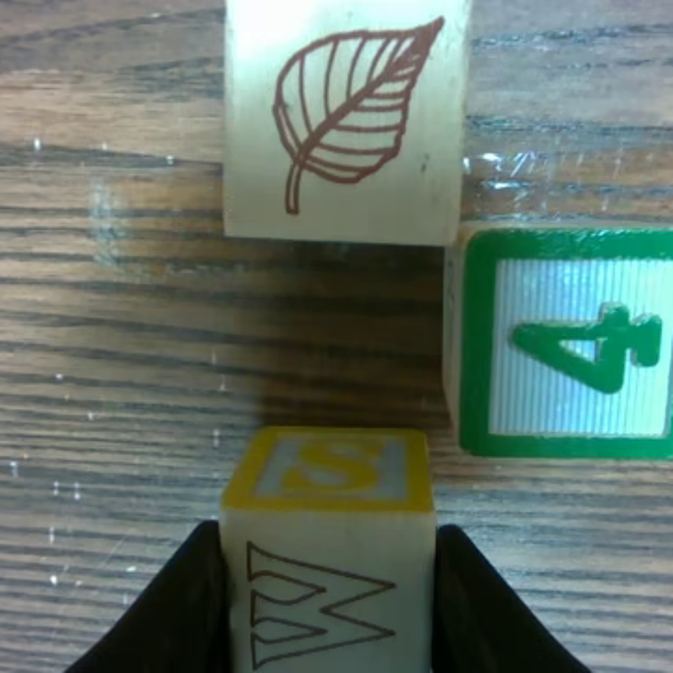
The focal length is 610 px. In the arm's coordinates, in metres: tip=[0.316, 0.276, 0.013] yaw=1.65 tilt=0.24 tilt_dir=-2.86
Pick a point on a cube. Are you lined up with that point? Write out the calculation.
Cube: at (326, 501)
Going straight down, the gripper lands at: (346, 556)
Gap right in the picture ≈ -0.003 m
Gap up in the picture ≈ 0.014 m
Picture right, in the arm's axes = (cos(yaw), sin(yaw)) = (cos(1.65), sin(1.65)) = (-0.079, 0.997)
Picture up, in the arm's axes = (-sin(yaw), cos(yaw)) = (-0.997, -0.079)
Move = gap right × picture right + gap up × picture up = -0.003 × (-0.079, 0.997) + 0.014 × (-0.997, -0.079) = (-0.014, -0.004) m
Goal = tip + move = (0.316, 0.276) + (-0.014, -0.004) = (0.302, 0.272) m
Distance to move = √((-0.014)² + (-0.004)²) = 0.015 m
Lined up (within 0.02 m)? 0.015 < 0.02, so yes
